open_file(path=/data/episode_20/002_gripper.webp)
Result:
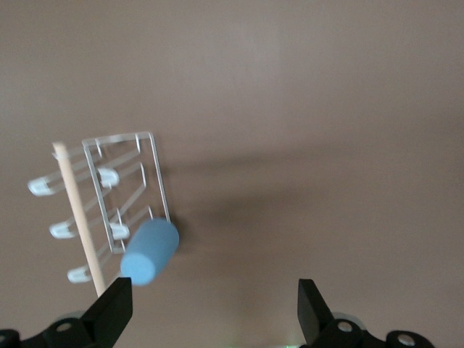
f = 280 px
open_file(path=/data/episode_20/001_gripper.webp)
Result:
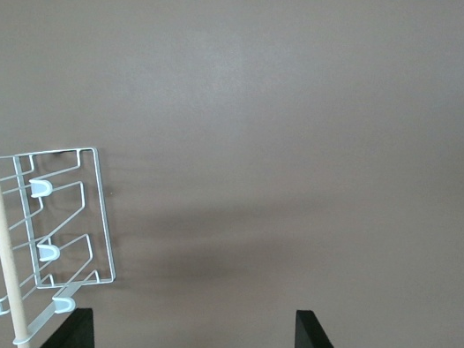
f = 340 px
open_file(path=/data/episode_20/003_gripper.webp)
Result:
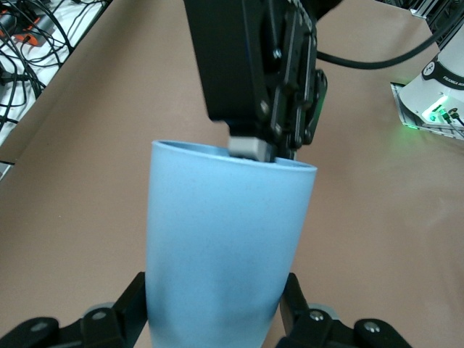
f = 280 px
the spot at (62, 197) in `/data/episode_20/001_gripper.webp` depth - 54.4 cm
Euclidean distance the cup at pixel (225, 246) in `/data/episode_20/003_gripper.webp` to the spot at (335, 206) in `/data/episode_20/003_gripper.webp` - 55.6 cm
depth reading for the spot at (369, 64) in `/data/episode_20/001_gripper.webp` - 54.0 cm
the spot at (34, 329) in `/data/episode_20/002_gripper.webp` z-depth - 64.7 cm
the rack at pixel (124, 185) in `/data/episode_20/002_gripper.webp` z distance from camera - 54.1 cm
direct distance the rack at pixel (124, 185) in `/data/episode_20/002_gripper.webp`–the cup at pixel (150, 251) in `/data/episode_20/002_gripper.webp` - 16.9 cm
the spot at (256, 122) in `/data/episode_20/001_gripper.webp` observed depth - 54.4 cm
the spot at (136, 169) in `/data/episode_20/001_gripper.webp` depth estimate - 54.4 cm
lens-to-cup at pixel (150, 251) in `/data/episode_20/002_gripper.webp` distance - 43.2 cm
